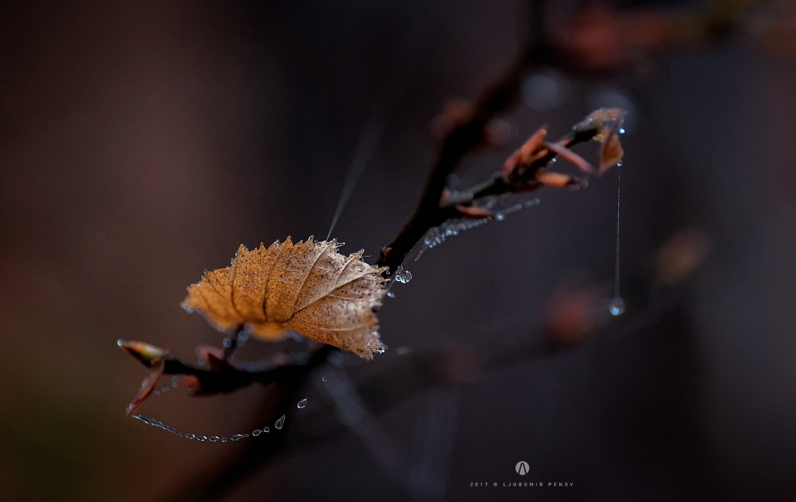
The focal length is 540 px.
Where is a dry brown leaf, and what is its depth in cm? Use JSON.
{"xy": [296, 294], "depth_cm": 6.4}
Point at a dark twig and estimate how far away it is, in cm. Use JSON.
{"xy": [455, 154], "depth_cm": 6.7}
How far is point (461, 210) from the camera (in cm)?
6.2
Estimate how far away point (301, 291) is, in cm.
6.4
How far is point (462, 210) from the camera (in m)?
0.062
